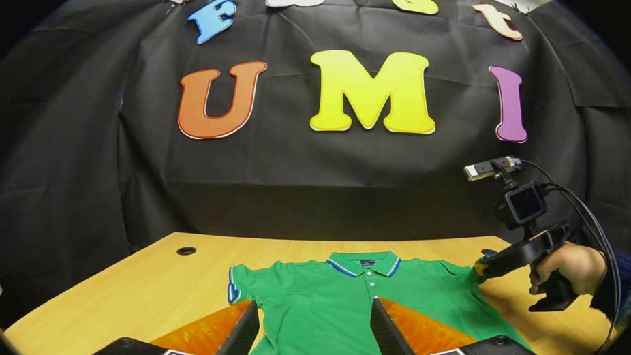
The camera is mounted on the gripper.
closer one (the surface at (297, 328), the surface at (418, 72)) = the surface at (297, 328)
closer one (the surface at (443, 189), the surface at (397, 285)) = the surface at (397, 285)
the surface at (193, 167) depth = 56.0 cm
the surface at (297, 328)–the surface at (140, 151) distance = 71.2 cm
the surface at (140, 151) z distance from camera = 53.6 cm
